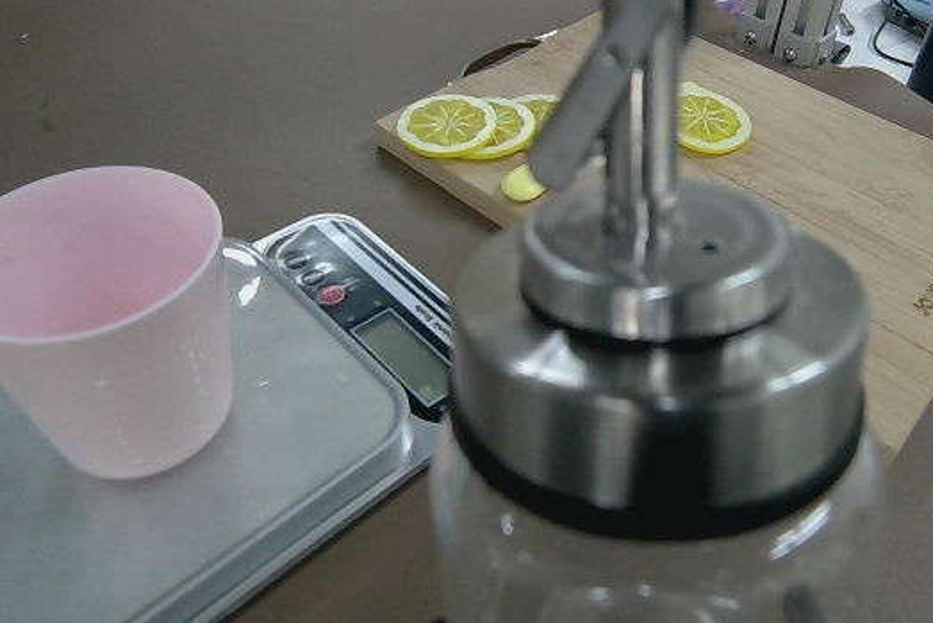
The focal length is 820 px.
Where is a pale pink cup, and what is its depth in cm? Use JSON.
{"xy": [113, 279], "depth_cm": 28.9}
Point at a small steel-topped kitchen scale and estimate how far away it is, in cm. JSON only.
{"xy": [343, 336], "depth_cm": 33.4}
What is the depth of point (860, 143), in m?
0.51
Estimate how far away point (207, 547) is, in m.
0.26
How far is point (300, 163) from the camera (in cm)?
47.8
